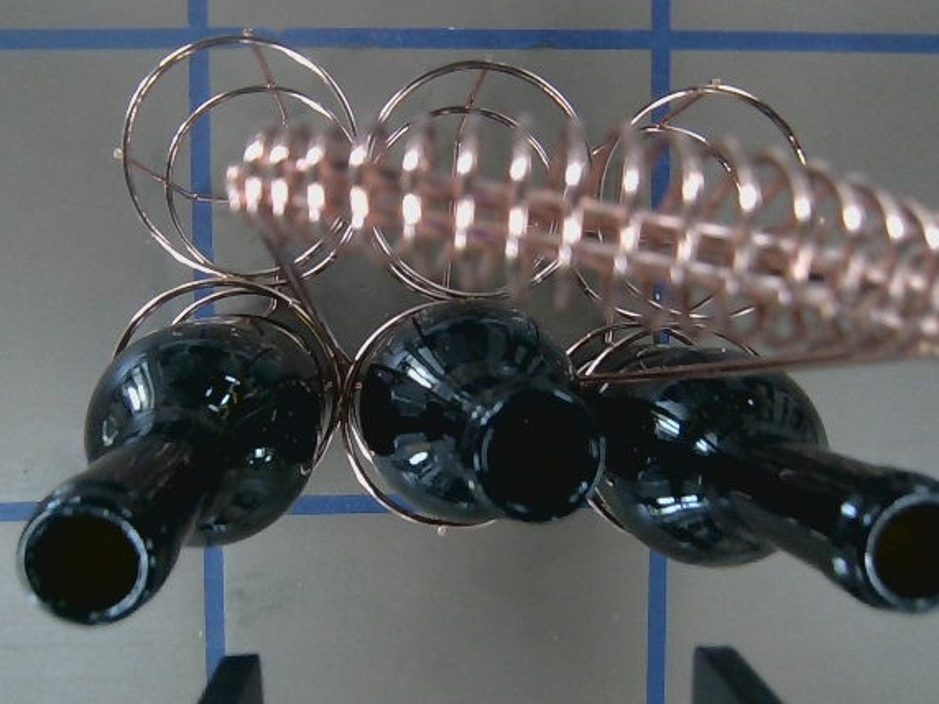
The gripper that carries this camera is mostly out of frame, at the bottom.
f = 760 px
Under 1.2in from my fingertips to the bottle near (472, 423)? (Y/N) -> N
